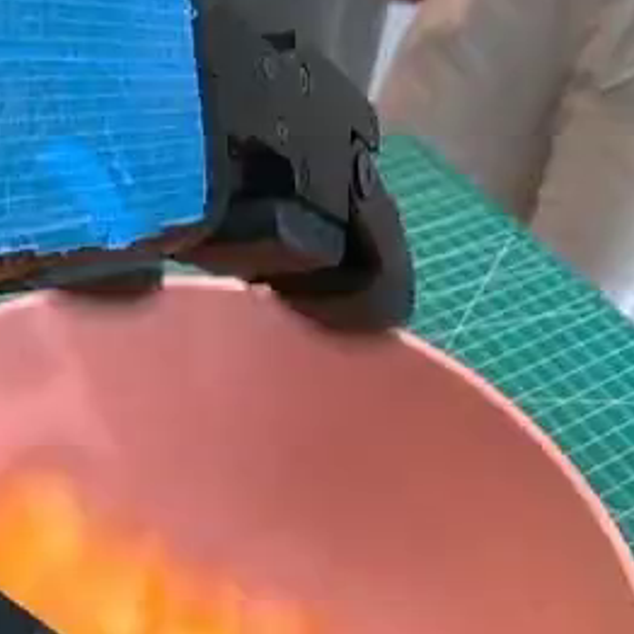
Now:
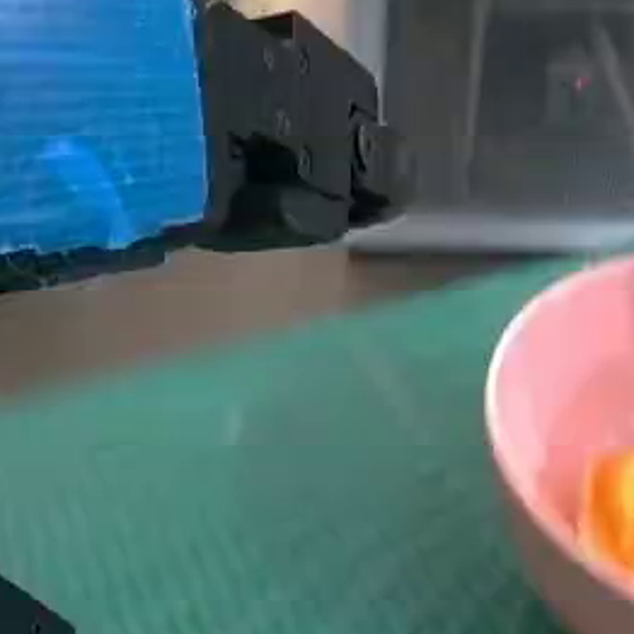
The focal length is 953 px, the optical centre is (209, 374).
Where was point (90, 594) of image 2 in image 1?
out of view
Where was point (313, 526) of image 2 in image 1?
out of view
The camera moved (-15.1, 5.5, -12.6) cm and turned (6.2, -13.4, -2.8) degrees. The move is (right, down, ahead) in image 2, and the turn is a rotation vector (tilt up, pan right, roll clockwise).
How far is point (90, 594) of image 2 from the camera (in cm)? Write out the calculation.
In image 1: out of view, so can't triangulate
Depth by eye: about 38.3 cm
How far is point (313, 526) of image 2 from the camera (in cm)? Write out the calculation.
In image 1: out of view, so can't triangulate
Depth by eye: about 40.2 cm
